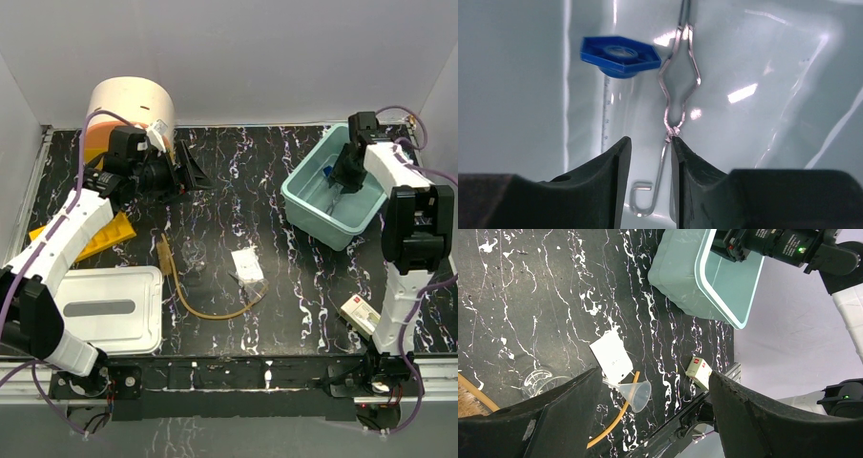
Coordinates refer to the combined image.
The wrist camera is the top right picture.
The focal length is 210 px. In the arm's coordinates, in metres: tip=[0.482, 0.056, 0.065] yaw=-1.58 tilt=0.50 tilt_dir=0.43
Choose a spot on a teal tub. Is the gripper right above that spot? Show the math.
Teal tub: at (515, 95)
Spot straight below the gripper: (662, 116)
Gap right in the image ≈ -0.067 m
Gap up in the image ≈ 0.040 m
Image right, in the arm's axes = (cos(yaw), sin(yaw)) = (cos(-1.58), sin(-1.58)) = (-0.009, -1.000)
Image up, in the arm's axes = (-sin(yaw), cos(yaw)) = (1.000, -0.009)
Move = gap right × image right + gap up × image up = -0.067 × (-0.009, -1.000) + 0.040 × (1.000, -0.009) = (0.041, 0.067) m
Target = tip + move = (0.482, 0.056) + (0.041, 0.067) = (0.523, 0.123) m
Distance to move = √(0.041² + 0.067²) = 0.079 m
Lined up (within 0.02 m)? 0.079 ≥ 0.02, so no
